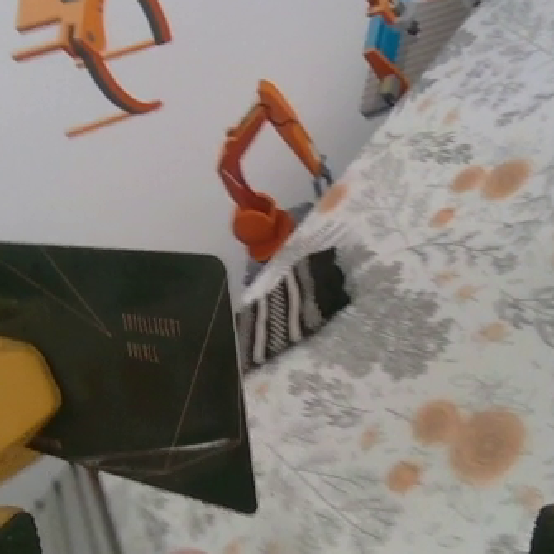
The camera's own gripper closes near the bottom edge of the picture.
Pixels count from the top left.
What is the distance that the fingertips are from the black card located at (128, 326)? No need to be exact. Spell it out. Six centimetres.
